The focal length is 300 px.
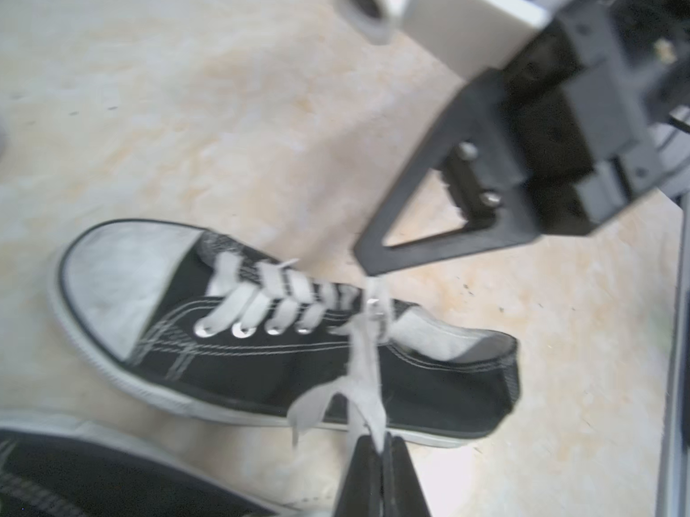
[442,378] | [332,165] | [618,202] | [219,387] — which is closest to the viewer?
[618,202]

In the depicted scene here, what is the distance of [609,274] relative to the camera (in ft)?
0.959

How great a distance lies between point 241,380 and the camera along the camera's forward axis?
0.150 m

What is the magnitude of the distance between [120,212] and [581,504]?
351 mm

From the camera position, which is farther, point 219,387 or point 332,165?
point 332,165

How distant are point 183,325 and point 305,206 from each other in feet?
0.388

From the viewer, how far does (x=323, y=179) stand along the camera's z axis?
25.3 centimetres

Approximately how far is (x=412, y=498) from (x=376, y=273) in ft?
0.269

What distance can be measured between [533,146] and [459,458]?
0.571 feet

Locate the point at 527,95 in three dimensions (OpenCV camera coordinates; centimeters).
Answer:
(6.6, -5.5, 10.4)

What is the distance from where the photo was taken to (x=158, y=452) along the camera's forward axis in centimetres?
14.2

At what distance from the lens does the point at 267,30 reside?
32.1cm

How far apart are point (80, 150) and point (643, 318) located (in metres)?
0.493

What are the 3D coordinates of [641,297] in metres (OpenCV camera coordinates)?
(0.316, 0.038, 0.291)

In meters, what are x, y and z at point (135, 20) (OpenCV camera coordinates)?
(-0.174, -0.186, 0.278)

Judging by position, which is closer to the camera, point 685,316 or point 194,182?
point 194,182

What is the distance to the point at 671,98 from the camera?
0.372 ft

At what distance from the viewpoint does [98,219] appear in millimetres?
195

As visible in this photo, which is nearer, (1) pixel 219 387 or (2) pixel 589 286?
(1) pixel 219 387

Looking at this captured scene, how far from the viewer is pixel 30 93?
0.223 metres

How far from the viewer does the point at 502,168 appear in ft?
0.363

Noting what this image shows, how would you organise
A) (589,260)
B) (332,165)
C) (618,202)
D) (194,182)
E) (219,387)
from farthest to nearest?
(589,260)
(332,165)
(194,182)
(219,387)
(618,202)

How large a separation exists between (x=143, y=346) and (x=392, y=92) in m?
0.312
